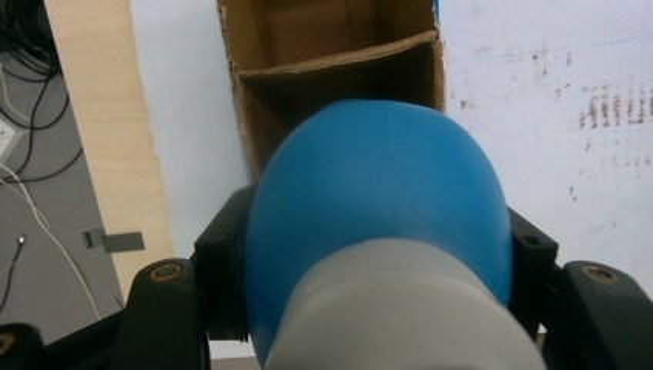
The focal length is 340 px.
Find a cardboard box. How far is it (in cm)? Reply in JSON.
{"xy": [308, 67], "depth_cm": 15.8}
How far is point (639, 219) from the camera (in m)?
0.340
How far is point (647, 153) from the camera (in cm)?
32.6
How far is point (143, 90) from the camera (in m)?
0.331
